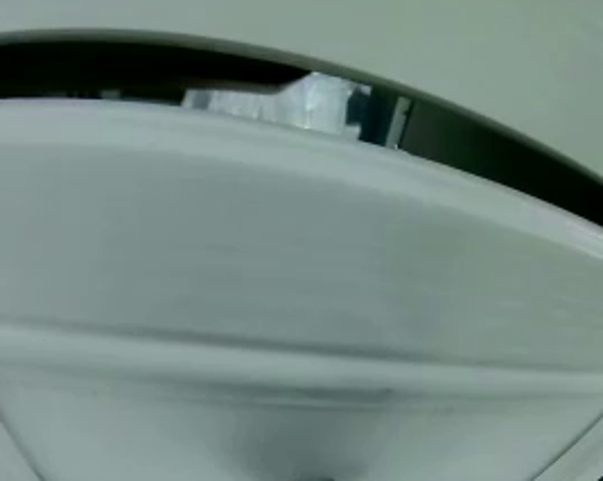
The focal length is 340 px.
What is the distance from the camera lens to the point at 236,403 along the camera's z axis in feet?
0.26

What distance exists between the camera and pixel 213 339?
72 millimetres

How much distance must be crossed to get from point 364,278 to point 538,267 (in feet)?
0.15

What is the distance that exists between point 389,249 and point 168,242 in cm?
4.4

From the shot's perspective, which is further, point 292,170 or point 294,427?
point 294,427

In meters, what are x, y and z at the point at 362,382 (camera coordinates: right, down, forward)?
(0.016, 0.036, 0.080)

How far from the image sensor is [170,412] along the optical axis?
79mm

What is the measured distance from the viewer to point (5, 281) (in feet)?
0.20

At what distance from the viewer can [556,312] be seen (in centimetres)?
8.0

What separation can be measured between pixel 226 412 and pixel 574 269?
0.330ft

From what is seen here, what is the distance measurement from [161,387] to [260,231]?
47 mm

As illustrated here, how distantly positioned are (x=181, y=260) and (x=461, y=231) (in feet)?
0.19

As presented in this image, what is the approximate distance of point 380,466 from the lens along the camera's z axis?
9.2 cm

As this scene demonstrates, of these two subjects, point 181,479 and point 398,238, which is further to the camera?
point 181,479

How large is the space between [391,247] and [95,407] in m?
0.09

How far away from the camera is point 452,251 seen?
0.07 m

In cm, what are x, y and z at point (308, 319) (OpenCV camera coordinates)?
(0.1, 1.7, 7.3)

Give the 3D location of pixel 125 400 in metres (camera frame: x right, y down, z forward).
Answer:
(-0.047, 0.040, 0.076)

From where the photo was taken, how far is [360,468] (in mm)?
91

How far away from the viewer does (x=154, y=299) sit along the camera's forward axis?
0.224 feet
